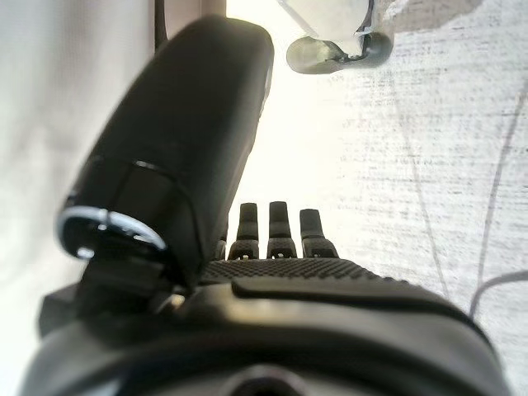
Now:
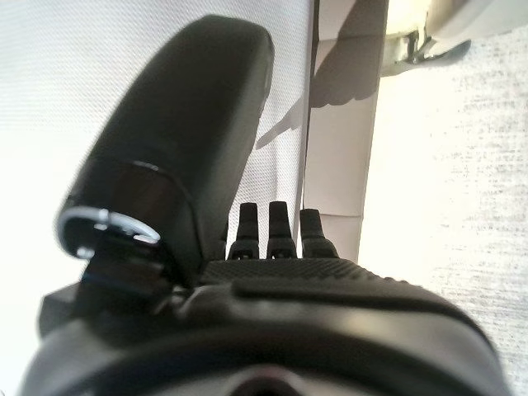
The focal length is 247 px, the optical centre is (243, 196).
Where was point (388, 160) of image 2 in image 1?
[268, 147]
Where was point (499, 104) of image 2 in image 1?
[341, 104]
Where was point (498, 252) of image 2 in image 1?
[344, 226]
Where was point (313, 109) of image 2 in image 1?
hidden
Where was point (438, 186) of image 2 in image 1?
[301, 170]
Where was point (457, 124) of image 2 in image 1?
[312, 120]
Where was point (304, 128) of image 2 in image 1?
hidden
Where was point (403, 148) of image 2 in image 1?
[278, 137]
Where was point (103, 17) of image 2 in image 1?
out of view
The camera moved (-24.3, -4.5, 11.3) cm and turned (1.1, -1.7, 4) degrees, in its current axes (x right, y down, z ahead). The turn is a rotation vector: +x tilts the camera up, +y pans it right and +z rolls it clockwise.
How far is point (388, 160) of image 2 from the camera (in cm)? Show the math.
In image 1: (268, 147)
Lens distortion: small
With the camera's turn undone = (268, 147) rotated by (-1.1, 1.7, -4) degrees = (272, 150)
Shift in x = 272 - 388 = -116 px
Pixels from centre = 272 - 243 = 29 px
Depth = (focal length · move right - pixels from centre · move ahead) / shift = (247 · (-24.3) - 29 · 11.3) / (-116) = (-6002.1 - 327.7) / (-116) = -6329.8 / (-116) = 54.6 cm
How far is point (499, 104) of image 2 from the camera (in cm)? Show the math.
In image 1: (341, 104)
Lens distortion: small
With the camera's turn undone = (341, 104) rotated by (-1.1, 1.7, -4) degrees = (342, 101)
Shift in x = 342 - 499 = -157 px
Pixels from centre = 342 - 243 = 99 px
Depth = (focal length · move right - pixels from centre · move ahead) / shift = (247 · (-24.3) - 99 · 11.3) / (-157) = (-6002.1 - 1118.7) / (-157) = -7120.8 / (-157) = 45.4 cm
